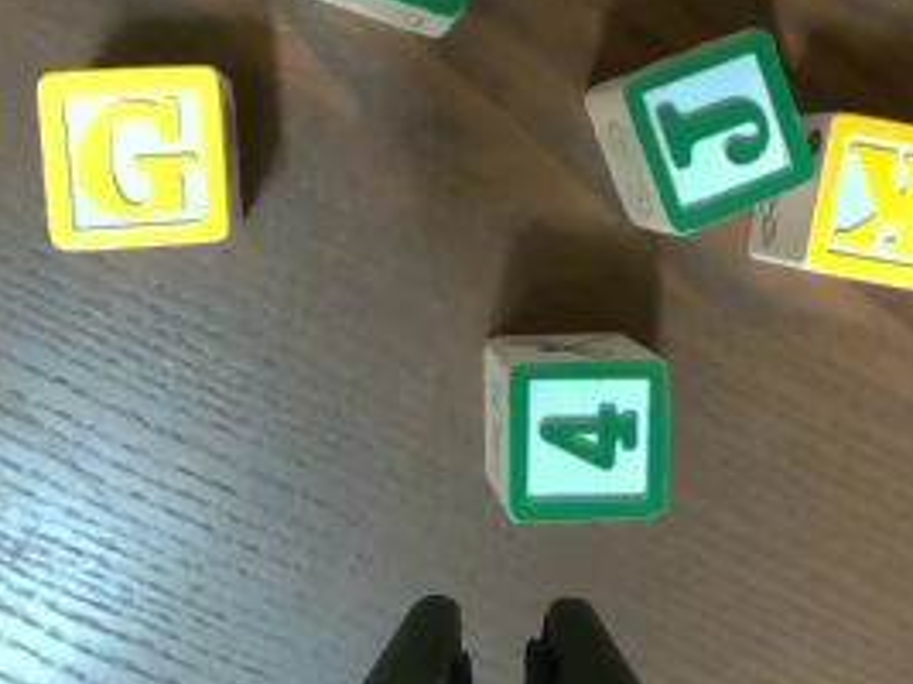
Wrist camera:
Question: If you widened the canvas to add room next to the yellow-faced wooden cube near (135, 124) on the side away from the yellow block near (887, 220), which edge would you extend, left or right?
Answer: Left.

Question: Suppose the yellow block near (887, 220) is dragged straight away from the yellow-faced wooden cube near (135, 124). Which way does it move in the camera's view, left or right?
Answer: Right.

